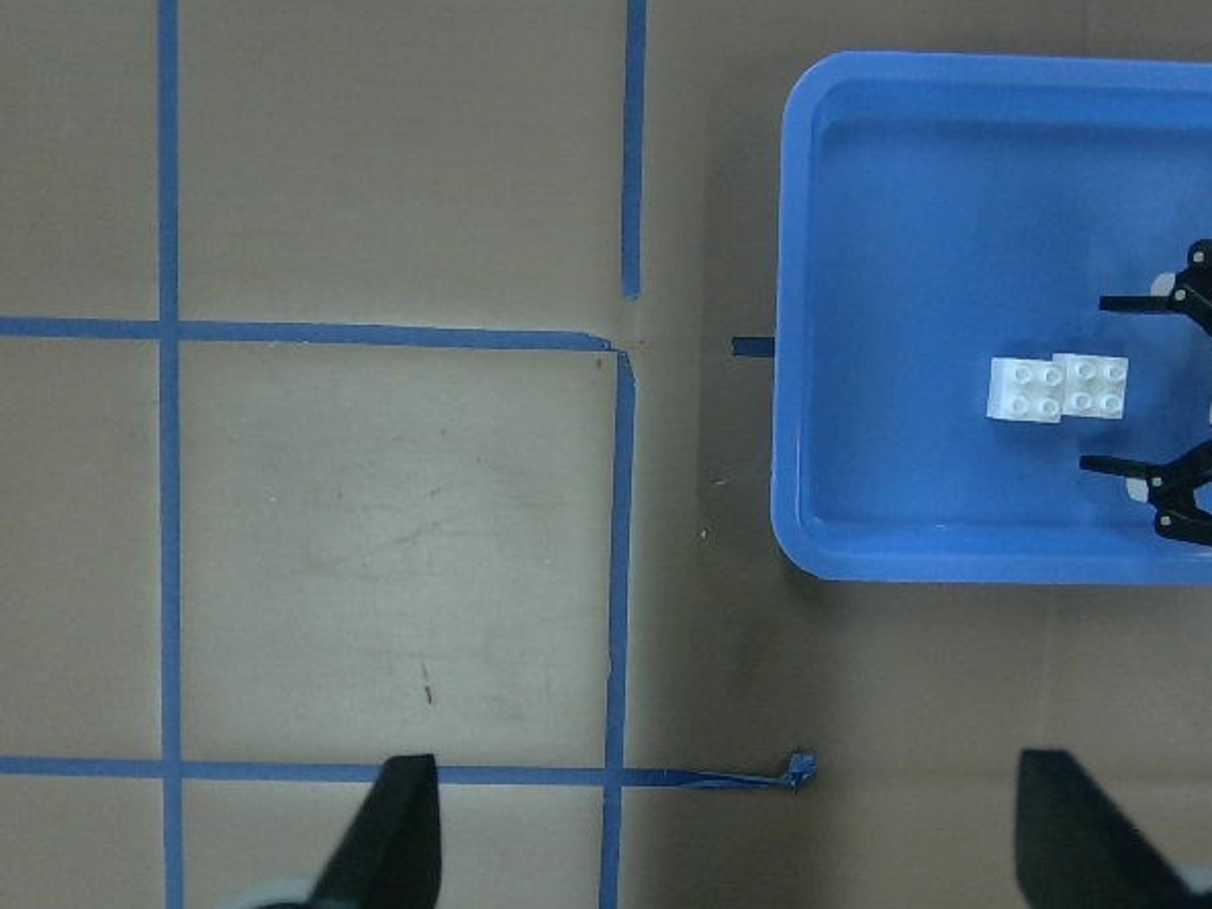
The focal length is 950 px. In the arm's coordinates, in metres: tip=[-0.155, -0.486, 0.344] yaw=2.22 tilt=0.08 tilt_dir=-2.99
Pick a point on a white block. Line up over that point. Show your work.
White block: at (1024, 387)
Where the gripper would land: (661, 503)
Offset right in the image ≈ 0.189 m
Offset up in the image ≈ 0.060 m
Image right, in the arm's axes = (cos(yaw), sin(yaw)) = (cos(2.22), sin(2.22)) = (-0.605, 0.797)
Image up, in the arm's axes = (-sin(yaw), cos(yaw)) = (-0.797, -0.605)
Move = offset right × image right + offset up × image up = 0.189 × (-0.605, 0.797) + 0.060 × (-0.797, -0.605) = (-0.162, 0.114) m
Target = tip + move = (-0.155, -0.486) + (-0.162, 0.114) = (-0.317, -0.372) m
Length of the move = √((-0.162)² + 0.114²) = 0.198 m
Lined up to begin with (within 0.02 m)? 0.198 ≥ 0.02, so no
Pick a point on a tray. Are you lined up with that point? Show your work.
Tray: at (969, 195)
Where the gripper would land: (661, 503)
Offset right in the image ≈ 0.166 m
Offset up in the image ≈ 0.163 m
Image right, in the arm's axes = (cos(yaw), sin(yaw)) = (cos(2.22), sin(2.22)) = (-0.605, 0.797)
Image up, in the arm's axes = (-sin(yaw), cos(yaw)) = (-0.797, -0.605)
Move = offset right × image right + offset up × image up = 0.166 × (-0.605, 0.797) + 0.163 × (-0.797, -0.605) = (-0.230, 0.034) m
Target = tip + move = (-0.155, -0.486) + (-0.230, 0.034) = (-0.385, -0.452) m
Length of the move = √((-0.230)² + 0.034²) = 0.232 m
Lined up (within 0.02 m)? 0.232 ≥ 0.02, so no
